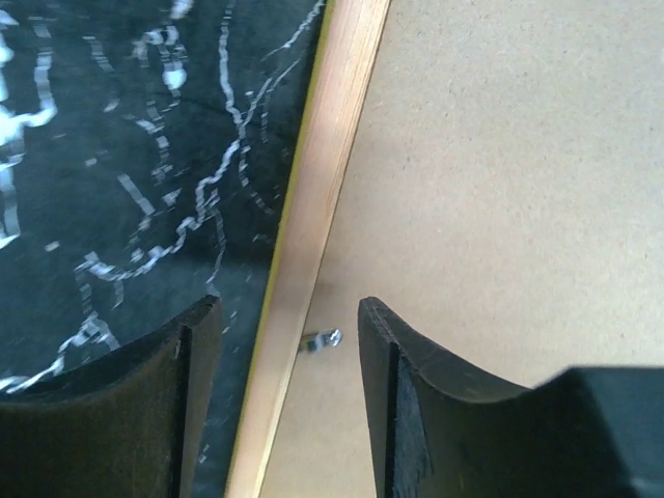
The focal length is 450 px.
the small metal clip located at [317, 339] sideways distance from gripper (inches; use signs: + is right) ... +0.4
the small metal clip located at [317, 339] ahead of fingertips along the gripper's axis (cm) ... 1.1
